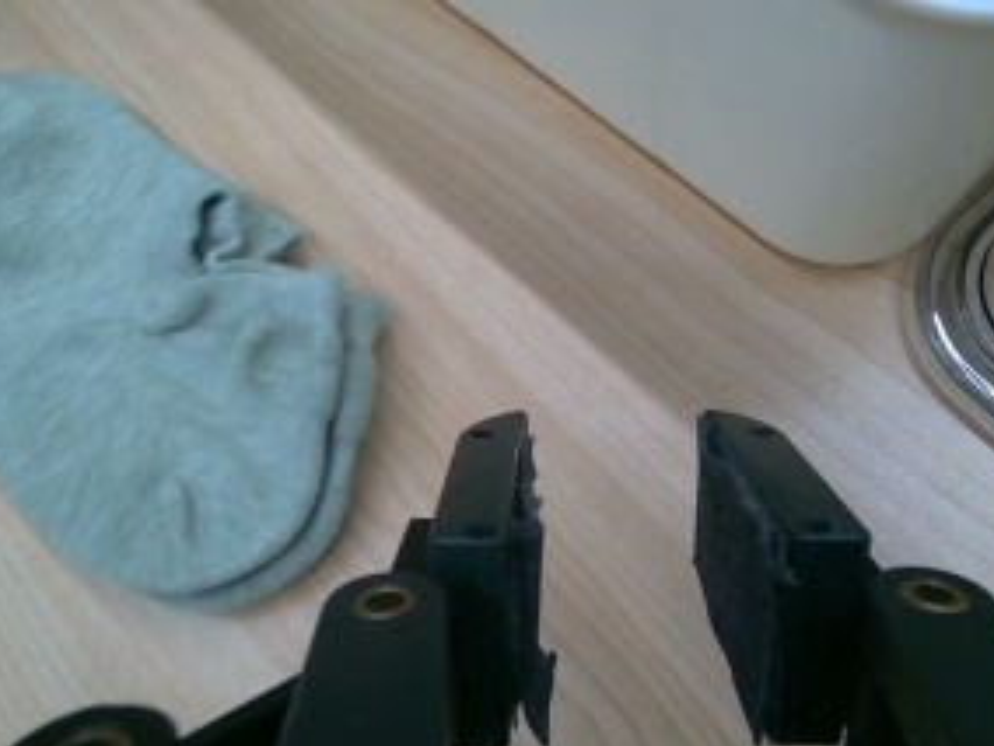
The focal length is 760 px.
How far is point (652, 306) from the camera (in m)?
0.169
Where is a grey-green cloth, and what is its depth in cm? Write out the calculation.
Position in the image: (141, 358)
Edge pixels: (0, 486), (216, 180)
Span in pixels = sqrt((216 - 0)**2 + (486 - 180)**2) = 375 px
Real span ~ 8.3 cm
Depth = focal length * real span / span in pixels = 760 * 8.3 / 375 = 16.8 cm
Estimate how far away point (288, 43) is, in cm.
20.0
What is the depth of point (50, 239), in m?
0.178
